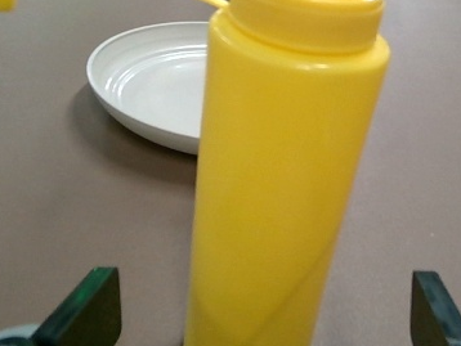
Operator: So how far away from us is the bottle at column 298, row 55 in this picture, in cm?
Robot: 10.9 cm
Operator: which direction should the robot hand go, and how much, to face the bottle at column 298, row 55 straight on
(Unit: cm)
Robot: Right by 0.9 cm, up by 7.5 cm
